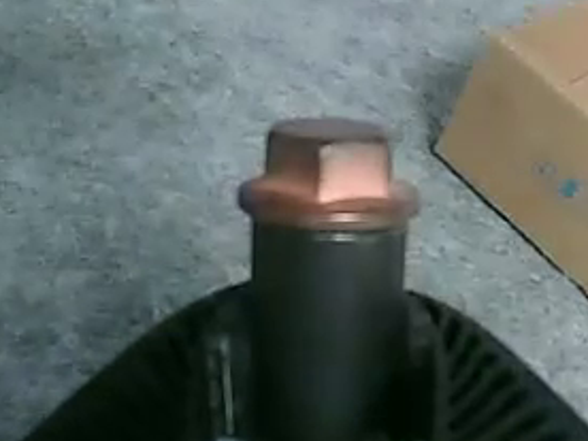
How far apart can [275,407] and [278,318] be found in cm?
1.0

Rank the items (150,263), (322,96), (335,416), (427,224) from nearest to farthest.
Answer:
(335,416), (150,263), (427,224), (322,96)

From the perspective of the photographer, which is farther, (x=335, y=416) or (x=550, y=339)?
(x=550, y=339)

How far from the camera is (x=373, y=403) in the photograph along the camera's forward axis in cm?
11.0

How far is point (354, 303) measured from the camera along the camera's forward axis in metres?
0.107

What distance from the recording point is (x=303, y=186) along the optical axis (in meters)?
0.104

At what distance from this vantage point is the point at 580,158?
266 mm

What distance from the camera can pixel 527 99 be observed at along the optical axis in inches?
10.71

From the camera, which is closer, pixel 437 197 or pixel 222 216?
pixel 222 216

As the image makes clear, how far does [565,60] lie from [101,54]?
0.161 m

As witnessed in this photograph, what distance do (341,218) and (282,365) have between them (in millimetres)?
18

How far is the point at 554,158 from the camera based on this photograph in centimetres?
27.3

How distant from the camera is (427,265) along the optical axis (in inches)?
10.97

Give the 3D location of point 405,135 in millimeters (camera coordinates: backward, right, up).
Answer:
(-316, 37, 28)

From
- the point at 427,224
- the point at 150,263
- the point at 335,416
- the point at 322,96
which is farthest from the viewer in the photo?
the point at 322,96

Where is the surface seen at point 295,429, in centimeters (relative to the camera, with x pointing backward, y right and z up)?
(-10.9, 0.0, -2.3)

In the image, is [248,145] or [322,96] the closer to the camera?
[248,145]

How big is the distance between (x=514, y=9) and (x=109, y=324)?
230 millimetres

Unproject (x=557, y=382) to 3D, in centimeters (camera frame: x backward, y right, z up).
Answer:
(-26.1, 7.2, -4.4)

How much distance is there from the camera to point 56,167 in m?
0.269

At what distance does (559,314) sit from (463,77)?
0.105m

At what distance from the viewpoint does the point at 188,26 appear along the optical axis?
325 millimetres

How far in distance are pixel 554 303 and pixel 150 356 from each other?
19.7 cm
